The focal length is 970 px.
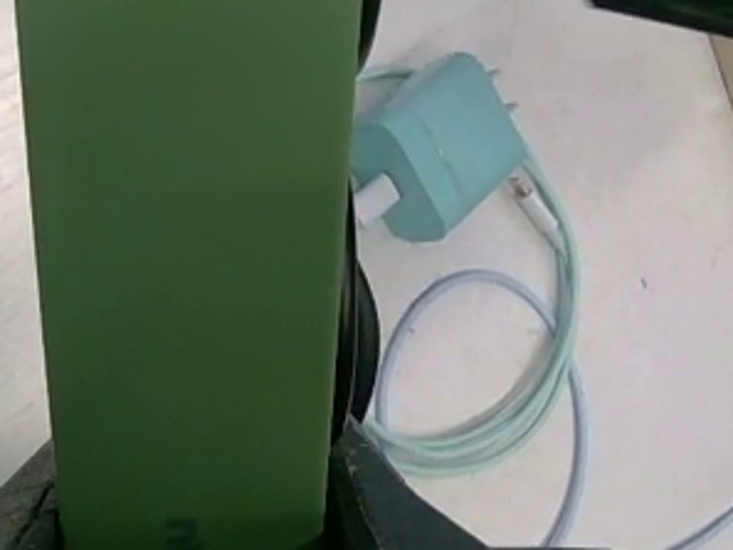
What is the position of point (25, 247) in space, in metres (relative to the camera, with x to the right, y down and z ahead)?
(-0.087, -0.007, 0.238)

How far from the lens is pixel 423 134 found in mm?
280

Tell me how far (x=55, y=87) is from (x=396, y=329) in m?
0.230

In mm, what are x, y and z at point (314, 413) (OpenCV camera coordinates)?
(-5, 14, 97)

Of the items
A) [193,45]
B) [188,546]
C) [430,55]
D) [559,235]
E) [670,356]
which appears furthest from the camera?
[670,356]

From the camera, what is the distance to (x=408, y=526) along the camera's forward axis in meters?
0.099

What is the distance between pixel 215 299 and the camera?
3.54 inches

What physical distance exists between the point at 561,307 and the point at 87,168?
0.281m

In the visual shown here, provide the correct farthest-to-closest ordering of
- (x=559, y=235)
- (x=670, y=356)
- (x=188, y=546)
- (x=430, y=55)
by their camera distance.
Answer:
1. (x=670, y=356)
2. (x=559, y=235)
3. (x=430, y=55)
4. (x=188, y=546)

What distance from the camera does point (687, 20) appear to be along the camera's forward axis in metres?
0.177

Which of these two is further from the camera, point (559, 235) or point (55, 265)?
point (559, 235)

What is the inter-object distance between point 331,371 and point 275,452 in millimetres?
11

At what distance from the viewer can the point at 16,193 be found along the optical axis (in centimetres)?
23.7

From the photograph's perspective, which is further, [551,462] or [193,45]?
[551,462]

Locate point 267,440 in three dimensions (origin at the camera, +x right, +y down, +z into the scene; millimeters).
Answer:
(-10, 17, 97)

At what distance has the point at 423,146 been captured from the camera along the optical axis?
28.0cm

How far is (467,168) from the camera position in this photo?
289 millimetres

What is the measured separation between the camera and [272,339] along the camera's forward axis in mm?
93

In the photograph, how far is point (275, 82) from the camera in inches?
3.23

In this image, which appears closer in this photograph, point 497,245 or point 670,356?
point 497,245

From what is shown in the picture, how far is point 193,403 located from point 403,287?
215 mm
